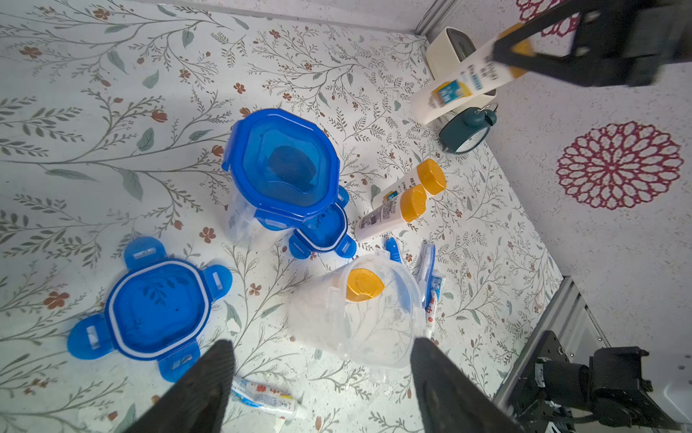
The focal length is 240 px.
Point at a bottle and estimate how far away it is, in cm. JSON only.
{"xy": [404, 208], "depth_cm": 27.3}
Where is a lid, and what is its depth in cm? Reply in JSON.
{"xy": [431, 175], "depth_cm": 29.8}
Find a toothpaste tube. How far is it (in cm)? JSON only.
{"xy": [258, 396], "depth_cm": 23.7}
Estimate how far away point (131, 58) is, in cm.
29.7
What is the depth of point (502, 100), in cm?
64.2
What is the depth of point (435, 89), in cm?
28.7
